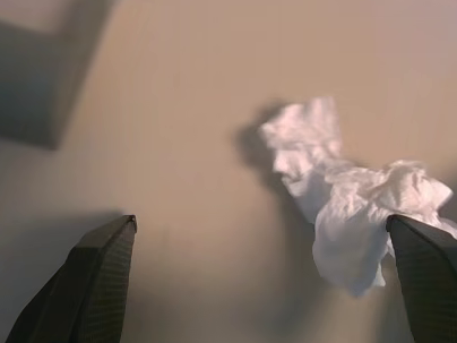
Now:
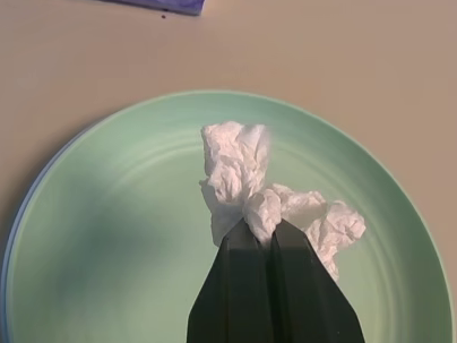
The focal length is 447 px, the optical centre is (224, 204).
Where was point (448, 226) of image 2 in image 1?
out of view
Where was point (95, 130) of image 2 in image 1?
out of view
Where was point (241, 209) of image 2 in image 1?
moved
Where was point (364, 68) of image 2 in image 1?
out of view
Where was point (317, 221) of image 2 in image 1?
moved
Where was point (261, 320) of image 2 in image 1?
on the gripper
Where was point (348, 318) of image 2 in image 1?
on the gripper
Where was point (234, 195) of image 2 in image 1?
moved
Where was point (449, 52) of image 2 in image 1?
out of view
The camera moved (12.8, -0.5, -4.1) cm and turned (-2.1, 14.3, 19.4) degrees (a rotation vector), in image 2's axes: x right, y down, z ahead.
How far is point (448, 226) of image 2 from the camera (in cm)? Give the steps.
In image 1: out of view, so can't triangulate
Depth by eye: about 29.6 cm
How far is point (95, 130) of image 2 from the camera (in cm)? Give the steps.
In image 1: out of view, so can't triangulate
Depth by eye: about 20.7 cm
